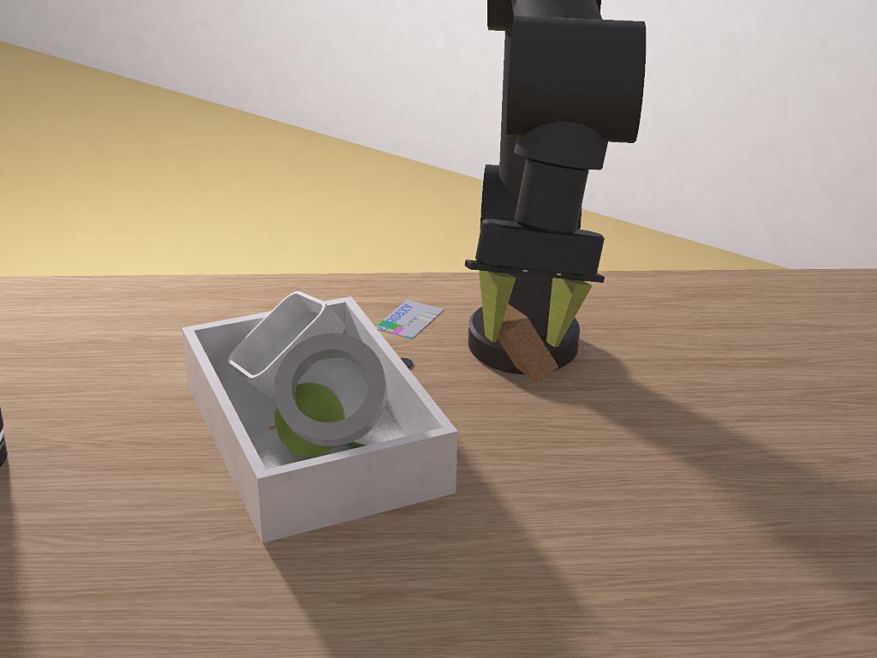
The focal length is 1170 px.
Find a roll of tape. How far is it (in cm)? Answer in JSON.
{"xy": [306, 359], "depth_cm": 116.4}
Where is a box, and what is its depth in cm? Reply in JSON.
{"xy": [525, 345], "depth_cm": 103.3}
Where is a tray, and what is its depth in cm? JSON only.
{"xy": [280, 337], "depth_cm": 131.3}
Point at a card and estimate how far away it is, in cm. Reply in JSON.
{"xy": [408, 319], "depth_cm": 147.5}
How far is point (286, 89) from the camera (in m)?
4.508
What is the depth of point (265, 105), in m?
4.613
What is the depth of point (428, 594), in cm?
103.9
